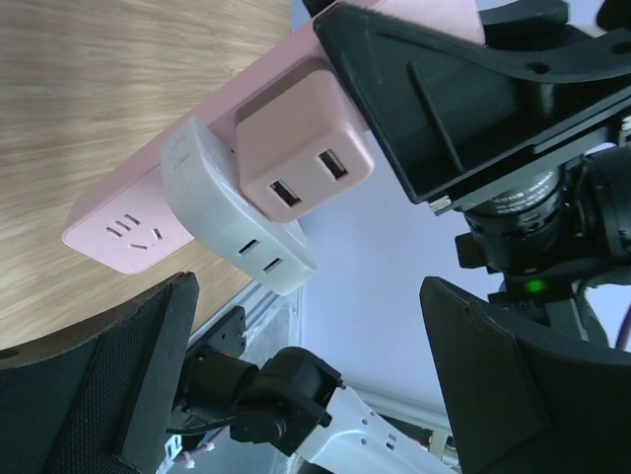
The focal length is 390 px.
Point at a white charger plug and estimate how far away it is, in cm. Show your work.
Pixel: (266, 249)
Edges: (165, 143), (298, 287)
Apparent span = sqrt((298 - 165)^2 + (287 - 143)^2) = 196 px
Actual span ≈ 6.8 cm
Distance = focal length * actual span / apparent span = 390 * 6.8 / 196 = 13.5 cm
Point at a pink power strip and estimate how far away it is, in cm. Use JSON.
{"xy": [123, 226], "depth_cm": 17.9}
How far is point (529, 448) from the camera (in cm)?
7.7
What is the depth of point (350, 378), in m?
0.728
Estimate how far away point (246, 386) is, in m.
0.370
